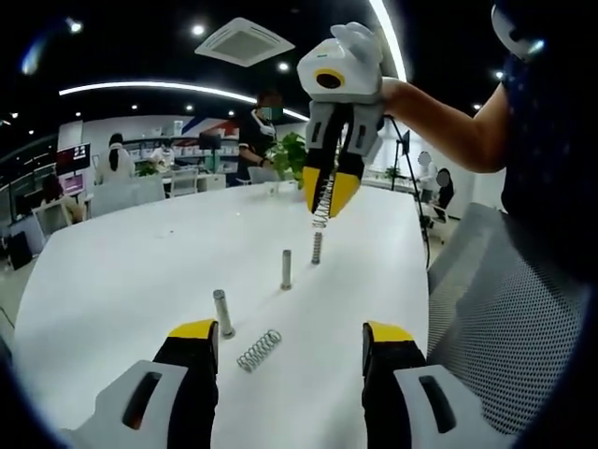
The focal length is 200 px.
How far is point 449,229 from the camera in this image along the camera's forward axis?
334.1cm

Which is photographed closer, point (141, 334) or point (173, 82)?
point (141, 334)

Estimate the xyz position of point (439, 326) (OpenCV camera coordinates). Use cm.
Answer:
(21.9, 14.4, 21.3)

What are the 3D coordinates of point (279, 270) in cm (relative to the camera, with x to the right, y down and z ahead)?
(-2.6, 6.5, 32.6)

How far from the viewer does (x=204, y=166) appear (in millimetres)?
3761

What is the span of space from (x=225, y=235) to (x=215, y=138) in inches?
151.49

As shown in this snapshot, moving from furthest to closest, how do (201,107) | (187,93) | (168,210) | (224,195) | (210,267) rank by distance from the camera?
(201,107) → (187,93) → (224,195) → (168,210) → (210,267)

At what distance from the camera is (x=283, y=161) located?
85.9 cm

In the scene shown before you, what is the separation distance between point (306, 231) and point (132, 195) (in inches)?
41.75

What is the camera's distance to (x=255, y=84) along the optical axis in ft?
10.71

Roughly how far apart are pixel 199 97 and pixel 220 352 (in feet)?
17.07

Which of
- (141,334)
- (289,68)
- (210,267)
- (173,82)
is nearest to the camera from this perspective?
(141,334)

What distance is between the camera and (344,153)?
0.18 metres

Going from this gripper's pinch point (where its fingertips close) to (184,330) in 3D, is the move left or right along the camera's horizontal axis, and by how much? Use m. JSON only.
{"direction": "left", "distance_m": 0.062}

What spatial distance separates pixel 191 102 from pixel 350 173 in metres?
5.26

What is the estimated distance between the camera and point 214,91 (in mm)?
2894

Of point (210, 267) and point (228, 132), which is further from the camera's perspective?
point (228, 132)

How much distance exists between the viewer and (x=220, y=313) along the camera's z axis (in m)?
0.17

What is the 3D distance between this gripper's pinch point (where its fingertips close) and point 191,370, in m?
0.07

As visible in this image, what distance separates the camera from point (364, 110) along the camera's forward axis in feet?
0.55

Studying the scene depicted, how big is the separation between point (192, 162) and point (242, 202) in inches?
154.48

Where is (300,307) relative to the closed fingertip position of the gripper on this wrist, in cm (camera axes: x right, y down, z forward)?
(0.3, 3.8, 12.4)

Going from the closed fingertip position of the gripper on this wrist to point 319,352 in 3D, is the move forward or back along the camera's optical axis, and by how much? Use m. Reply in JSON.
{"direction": "forward", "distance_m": 0.057}

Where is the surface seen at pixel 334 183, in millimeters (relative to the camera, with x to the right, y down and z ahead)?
(39, -47, 187)

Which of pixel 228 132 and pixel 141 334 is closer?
pixel 141 334

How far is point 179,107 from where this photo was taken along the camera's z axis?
11.244 feet

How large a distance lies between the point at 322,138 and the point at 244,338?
0.23m
